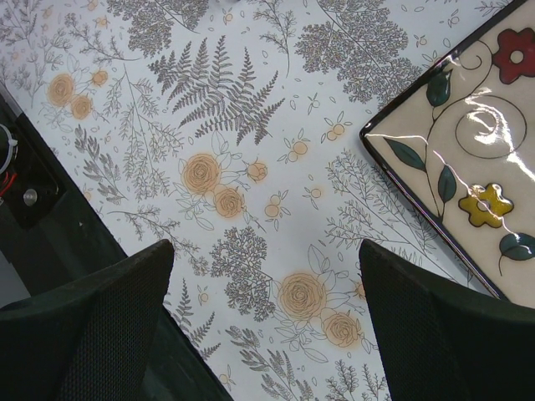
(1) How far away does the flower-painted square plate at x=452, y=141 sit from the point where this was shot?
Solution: 24.6cm
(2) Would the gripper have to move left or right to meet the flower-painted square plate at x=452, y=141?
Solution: right
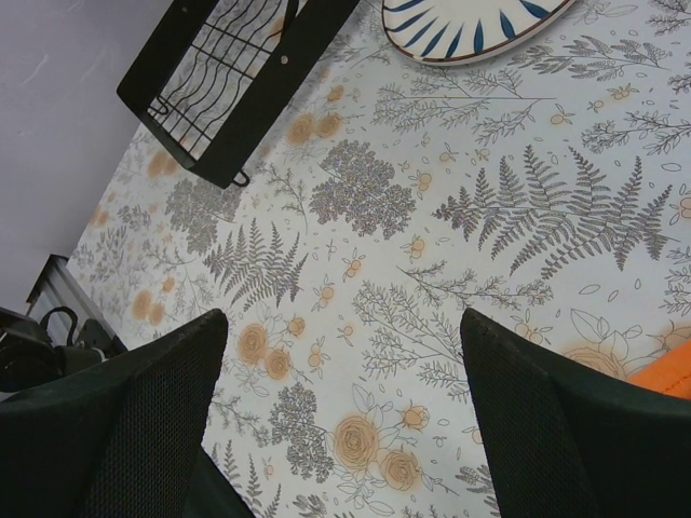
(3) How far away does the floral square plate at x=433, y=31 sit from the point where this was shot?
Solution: 39.3cm
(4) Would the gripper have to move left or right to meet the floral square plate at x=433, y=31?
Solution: right
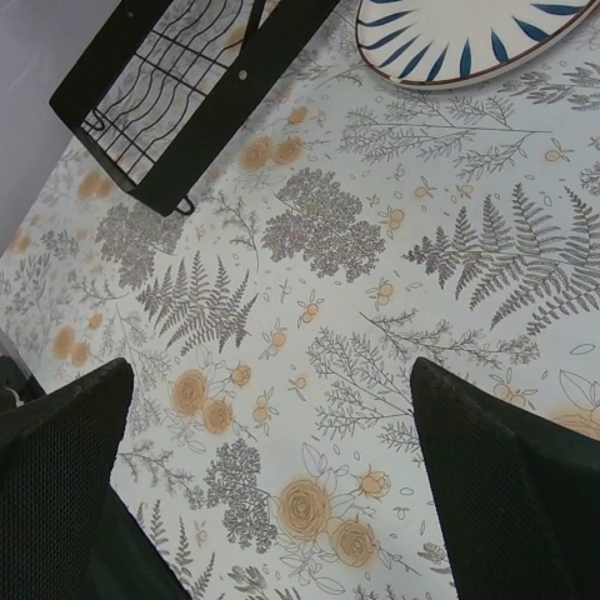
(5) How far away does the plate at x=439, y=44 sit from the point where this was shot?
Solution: 39.1cm
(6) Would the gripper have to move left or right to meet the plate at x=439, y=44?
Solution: right
